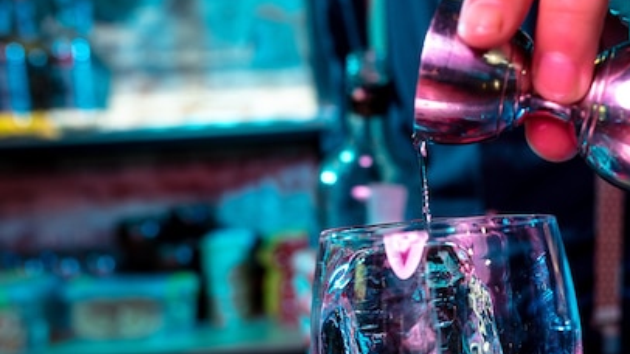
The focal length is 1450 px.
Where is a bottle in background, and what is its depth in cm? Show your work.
Position in the image: (360, 154)
Edge pixels: (356, 224), (370, 50)
Apparent size = √((370 - 356)² + (224 - 50)²) = 175 px
True size ≈ 10.7 cm
Distance from the camera = focal length · true size / apparent size = 1450 · 10.7 / 175 = 88.7 cm
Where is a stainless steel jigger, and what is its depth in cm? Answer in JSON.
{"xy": [610, 120], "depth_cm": 47.7}
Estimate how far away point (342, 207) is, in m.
0.887
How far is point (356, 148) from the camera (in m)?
0.904
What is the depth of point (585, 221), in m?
0.857
